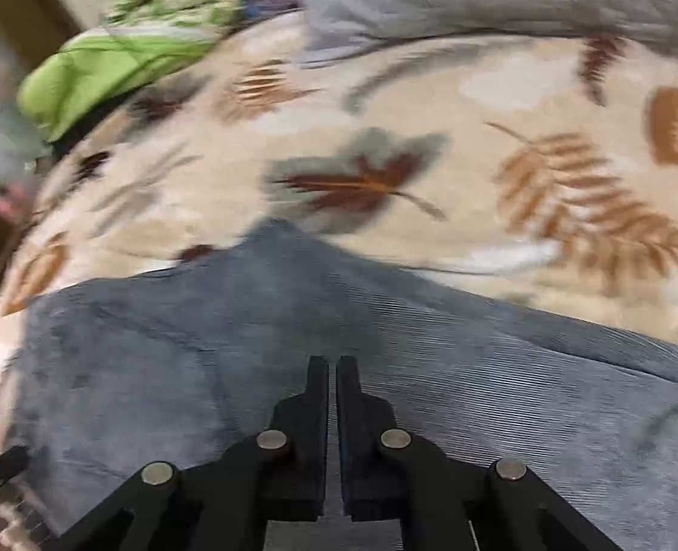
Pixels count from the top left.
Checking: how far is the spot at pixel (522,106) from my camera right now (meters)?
Around 0.261 meters.
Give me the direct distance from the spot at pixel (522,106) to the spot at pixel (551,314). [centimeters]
roughly 19.5 centimeters
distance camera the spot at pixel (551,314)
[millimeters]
163 millimeters from the camera.
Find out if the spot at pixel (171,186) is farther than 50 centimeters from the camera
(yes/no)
no
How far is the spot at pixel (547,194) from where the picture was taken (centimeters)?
Around 21.5 centimeters.
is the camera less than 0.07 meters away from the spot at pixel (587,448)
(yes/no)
no
